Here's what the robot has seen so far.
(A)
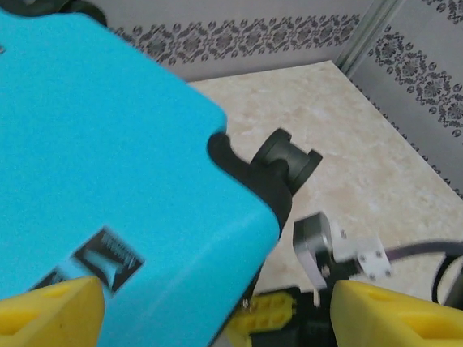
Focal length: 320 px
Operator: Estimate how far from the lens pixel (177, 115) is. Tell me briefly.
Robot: Around 207mm.
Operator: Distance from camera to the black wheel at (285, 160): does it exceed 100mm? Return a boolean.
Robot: True
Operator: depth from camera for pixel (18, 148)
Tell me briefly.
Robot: Somewhere near 161mm.
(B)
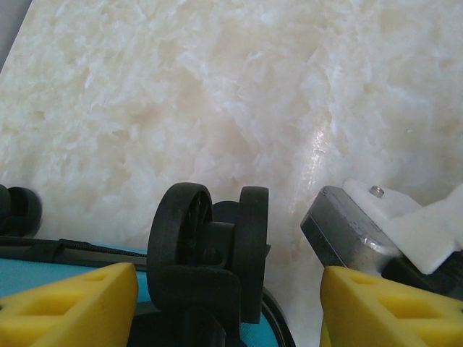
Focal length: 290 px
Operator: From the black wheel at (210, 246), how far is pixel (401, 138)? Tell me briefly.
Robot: Approximately 252mm.
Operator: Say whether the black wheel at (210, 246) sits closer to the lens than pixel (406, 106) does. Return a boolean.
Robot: True
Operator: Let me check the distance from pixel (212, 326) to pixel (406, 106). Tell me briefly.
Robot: Roughly 288mm in a straight line.
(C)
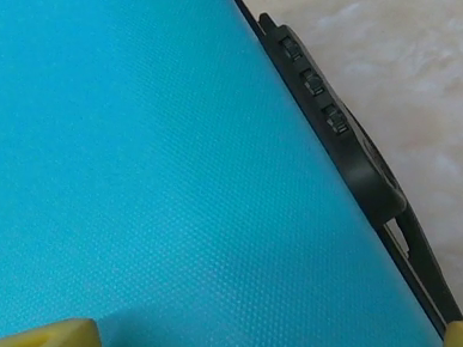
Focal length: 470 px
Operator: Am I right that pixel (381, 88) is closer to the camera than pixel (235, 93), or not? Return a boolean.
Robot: False
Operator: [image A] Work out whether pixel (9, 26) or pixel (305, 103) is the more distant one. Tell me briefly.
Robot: Farther: pixel (305, 103)
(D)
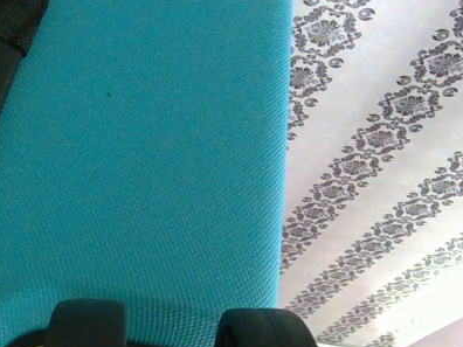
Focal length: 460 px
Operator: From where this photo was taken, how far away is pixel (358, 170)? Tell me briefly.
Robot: About 653mm.
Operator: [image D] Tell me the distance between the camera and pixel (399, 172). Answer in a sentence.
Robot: It's roughly 654mm from the lens.
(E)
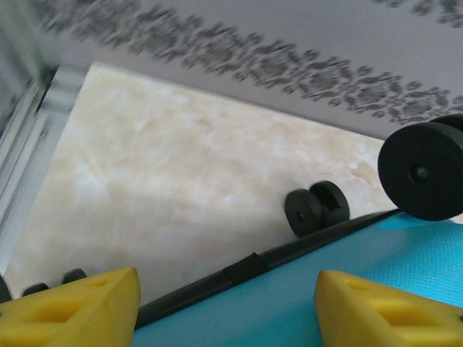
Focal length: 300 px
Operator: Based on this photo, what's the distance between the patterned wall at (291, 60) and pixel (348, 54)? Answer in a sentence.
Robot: I get 55mm.
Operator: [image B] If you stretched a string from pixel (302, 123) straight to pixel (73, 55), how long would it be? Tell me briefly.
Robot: Close to 297mm.
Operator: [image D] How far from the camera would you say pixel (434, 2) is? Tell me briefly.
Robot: Around 457mm.
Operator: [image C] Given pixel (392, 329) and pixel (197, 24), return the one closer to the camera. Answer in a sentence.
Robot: Pixel (392, 329) is nearer.
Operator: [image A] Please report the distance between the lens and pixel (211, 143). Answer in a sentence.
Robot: That's 203mm.
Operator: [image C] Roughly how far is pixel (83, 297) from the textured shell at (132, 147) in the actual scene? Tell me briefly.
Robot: approx 34mm
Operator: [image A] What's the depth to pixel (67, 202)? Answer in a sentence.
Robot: Pixel (67, 202) sits about 153mm away.
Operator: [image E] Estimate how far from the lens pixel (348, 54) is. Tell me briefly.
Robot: About 295mm from the camera.
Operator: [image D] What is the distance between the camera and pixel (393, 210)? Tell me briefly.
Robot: Maybe 725mm.
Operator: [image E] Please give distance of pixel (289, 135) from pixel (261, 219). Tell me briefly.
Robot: Roughly 115mm.
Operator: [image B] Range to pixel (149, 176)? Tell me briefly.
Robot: 312mm from the camera.
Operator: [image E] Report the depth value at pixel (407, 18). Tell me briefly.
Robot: 252mm.
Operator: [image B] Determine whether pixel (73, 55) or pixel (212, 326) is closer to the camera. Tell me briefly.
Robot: Looks like pixel (212, 326).
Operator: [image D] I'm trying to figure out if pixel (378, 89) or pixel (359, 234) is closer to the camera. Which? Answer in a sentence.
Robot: It's pixel (378, 89).
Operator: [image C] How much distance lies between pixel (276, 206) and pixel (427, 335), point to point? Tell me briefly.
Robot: Best guess: 40mm.
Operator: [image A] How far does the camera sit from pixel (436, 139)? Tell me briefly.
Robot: Around 634mm.
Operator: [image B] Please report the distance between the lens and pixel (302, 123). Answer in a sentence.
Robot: The depth is 296mm.
